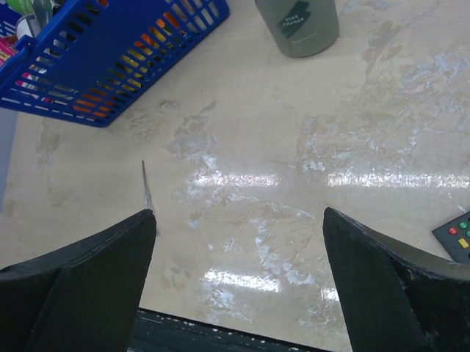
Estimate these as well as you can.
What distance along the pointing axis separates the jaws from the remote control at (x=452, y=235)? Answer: 6.4 cm.
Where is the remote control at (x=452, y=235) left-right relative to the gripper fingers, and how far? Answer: 22.0 cm to the right.
